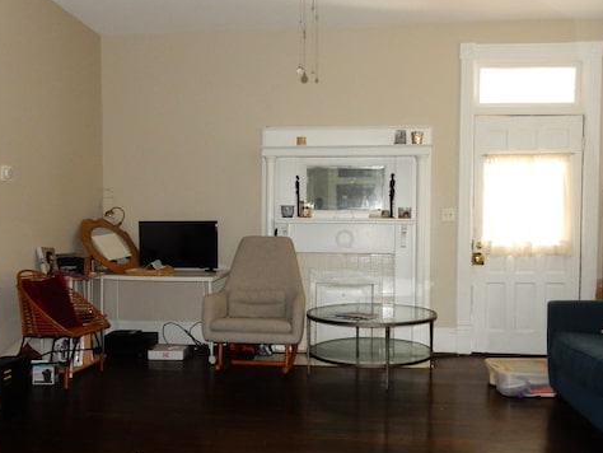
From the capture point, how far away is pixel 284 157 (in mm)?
5390

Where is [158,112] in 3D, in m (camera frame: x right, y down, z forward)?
(-1.29, -1.02, 5.60)

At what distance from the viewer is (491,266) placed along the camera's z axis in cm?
521

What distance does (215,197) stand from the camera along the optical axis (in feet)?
18.1

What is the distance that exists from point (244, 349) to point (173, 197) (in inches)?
61.5

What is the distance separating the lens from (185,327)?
550 centimetres

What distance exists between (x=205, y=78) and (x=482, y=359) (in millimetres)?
3424

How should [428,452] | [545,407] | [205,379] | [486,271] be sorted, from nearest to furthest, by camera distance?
1. [428,452]
2. [545,407]
3. [205,379]
4. [486,271]

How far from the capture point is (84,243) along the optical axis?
5073mm

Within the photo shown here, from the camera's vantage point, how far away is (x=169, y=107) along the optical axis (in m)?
5.59

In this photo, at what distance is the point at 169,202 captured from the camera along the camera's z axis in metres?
5.57

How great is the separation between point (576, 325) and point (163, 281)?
11.2 feet

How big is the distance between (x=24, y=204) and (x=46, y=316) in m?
0.92

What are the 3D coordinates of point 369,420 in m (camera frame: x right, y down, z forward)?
(0.39, 1.11, 3.45)

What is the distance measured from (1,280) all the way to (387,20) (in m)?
3.63

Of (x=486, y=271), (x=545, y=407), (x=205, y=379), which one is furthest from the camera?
(x=486, y=271)

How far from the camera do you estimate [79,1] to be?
16.1 feet

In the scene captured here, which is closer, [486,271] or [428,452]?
[428,452]

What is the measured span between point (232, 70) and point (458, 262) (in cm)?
261

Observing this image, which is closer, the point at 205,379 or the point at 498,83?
the point at 205,379

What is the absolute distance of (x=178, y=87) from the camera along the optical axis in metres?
5.59

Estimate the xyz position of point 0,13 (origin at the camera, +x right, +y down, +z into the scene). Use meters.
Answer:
(-2.03, -1.43, 4.22)
